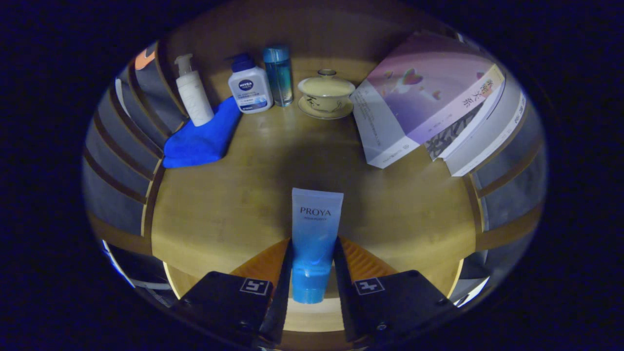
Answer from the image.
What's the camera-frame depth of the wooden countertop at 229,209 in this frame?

15.7 cm

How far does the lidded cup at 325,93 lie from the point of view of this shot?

17.1 cm

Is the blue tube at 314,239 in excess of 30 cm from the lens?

no

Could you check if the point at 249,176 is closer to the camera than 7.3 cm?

no

